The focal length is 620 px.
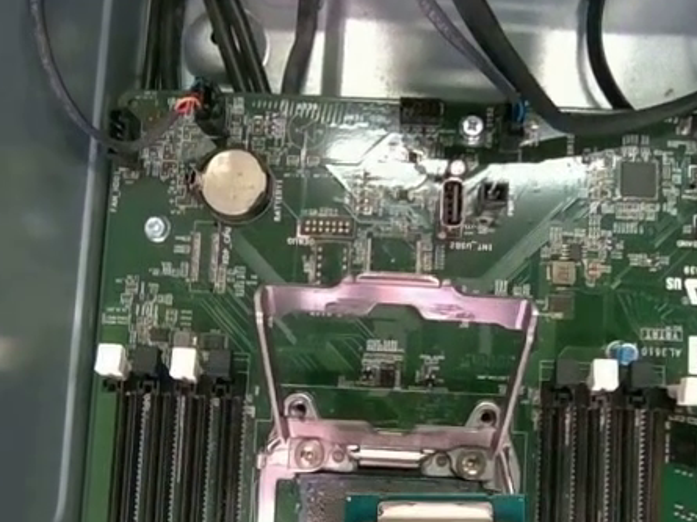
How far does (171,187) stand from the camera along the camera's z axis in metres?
0.197

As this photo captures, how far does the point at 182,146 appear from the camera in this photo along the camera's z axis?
0.199 meters

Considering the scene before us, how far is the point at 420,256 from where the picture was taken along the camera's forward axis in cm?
18.7

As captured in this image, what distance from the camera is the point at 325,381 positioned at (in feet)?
0.602

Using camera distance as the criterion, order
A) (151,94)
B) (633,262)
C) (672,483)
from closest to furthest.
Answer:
(672,483)
(633,262)
(151,94)

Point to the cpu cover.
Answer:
(398,300)

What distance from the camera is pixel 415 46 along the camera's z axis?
213 millimetres

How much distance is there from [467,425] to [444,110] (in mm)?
96

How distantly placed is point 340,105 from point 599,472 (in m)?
0.134

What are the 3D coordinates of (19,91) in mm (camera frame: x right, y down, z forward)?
(-80, -41, 160)

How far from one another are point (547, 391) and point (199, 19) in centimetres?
16.7

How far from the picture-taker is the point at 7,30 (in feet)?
0.511

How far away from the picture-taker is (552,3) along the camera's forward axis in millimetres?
211

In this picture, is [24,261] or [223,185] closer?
[24,261]

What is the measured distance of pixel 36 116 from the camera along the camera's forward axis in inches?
6.57

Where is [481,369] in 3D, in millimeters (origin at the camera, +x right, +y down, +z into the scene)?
(40, 32, 180)

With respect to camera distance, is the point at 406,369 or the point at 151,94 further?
the point at 151,94

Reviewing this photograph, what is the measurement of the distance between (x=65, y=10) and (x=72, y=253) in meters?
0.066
